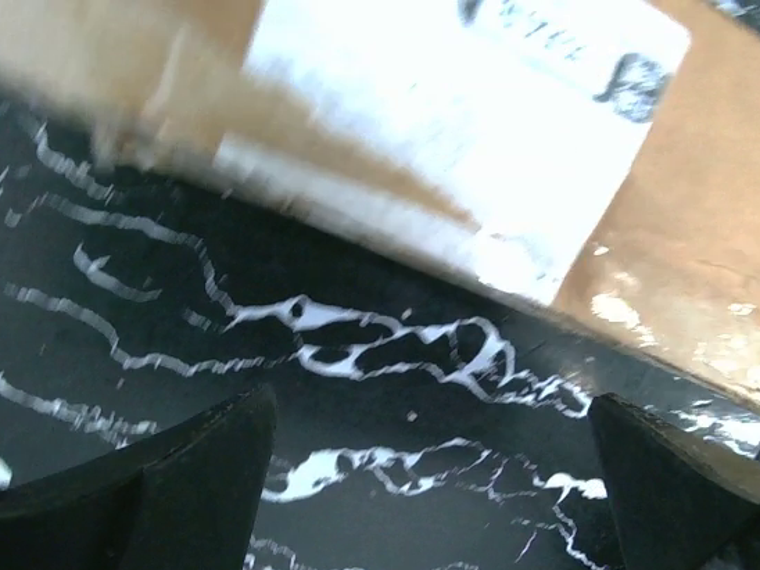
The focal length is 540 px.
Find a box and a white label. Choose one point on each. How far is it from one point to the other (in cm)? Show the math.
Box: at (730, 266), depth ≈ 12.2 cm
White label: at (515, 104), depth ≈ 10.7 cm
Difference across the image ≈ 5.9 cm
Depth difference = 12.2 − 10.7 = 1.5 cm
Distance = √(difference across the image² + depth difference²) = √(5.9² + 1.5²) = 6.1 cm
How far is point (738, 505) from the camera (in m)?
0.08
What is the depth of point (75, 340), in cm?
18.0
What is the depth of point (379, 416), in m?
0.20
